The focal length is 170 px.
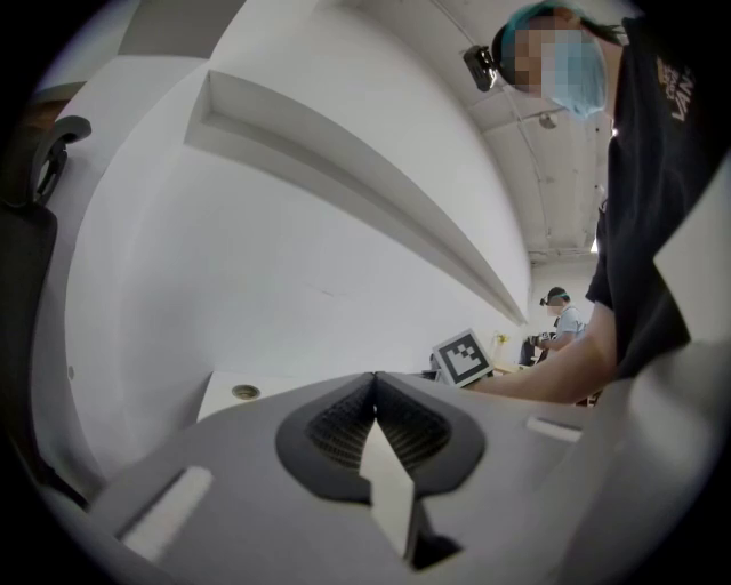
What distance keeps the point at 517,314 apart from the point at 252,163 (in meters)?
3.21

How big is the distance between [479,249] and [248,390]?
1.14 meters

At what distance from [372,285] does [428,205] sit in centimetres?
39.1

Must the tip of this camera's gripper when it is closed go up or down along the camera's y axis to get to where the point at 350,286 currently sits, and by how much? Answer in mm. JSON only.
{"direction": "up", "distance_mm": 68}

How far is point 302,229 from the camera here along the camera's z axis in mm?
491

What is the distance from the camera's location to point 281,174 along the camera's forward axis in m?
0.44

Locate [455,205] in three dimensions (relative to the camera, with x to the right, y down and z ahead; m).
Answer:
(0.398, -0.388, 0.686)

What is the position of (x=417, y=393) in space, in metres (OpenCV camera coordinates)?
(0.025, 0.052, 0.077)

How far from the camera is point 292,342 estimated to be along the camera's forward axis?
484mm

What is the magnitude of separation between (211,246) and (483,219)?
128.1cm

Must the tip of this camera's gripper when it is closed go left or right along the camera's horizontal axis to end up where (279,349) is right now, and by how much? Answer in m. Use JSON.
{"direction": "left", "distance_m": 0.266}

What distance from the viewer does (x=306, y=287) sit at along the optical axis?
506mm

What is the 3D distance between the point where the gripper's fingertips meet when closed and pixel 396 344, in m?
0.66

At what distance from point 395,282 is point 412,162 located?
46.9 centimetres

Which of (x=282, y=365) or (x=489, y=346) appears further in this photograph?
(x=489, y=346)

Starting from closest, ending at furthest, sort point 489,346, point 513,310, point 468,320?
1. point 468,320
2. point 489,346
3. point 513,310

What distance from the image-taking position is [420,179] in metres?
0.55

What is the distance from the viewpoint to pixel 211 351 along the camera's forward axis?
0.35 metres

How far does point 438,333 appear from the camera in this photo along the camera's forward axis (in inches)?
36.01

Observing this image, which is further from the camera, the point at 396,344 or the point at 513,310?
the point at 513,310

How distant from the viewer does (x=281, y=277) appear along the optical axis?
463mm

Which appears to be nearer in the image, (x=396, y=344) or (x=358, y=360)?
(x=358, y=360)

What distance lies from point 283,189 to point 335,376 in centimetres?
63.9

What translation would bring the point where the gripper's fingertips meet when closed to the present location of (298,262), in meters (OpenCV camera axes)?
(-0.212, -0.138, 0.380)

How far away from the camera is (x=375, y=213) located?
25.28 inches

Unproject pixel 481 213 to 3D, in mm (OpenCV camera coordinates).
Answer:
(686, -466, 874)

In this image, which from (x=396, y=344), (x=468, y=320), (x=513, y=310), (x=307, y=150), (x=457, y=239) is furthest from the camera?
(x=513, y=310)
